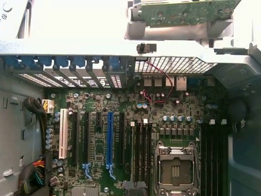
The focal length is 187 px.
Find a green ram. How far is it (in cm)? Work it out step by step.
Position in the image: (183, 12)
Endpoints: (133, 16), (233, 10)
Size in the image = sqrt((233 - 133)^2 + (16 - 10)^2) = 100 px
True size: about 16.1 cm
Depth = focal length * true size / size in the image = 187 * 16.1 / 100 = 30.1 cm
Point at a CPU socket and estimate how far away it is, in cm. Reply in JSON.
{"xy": [176, 170], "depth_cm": 32.6}
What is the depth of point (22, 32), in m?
0.353
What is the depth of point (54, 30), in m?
0.356
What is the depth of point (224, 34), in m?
0.354
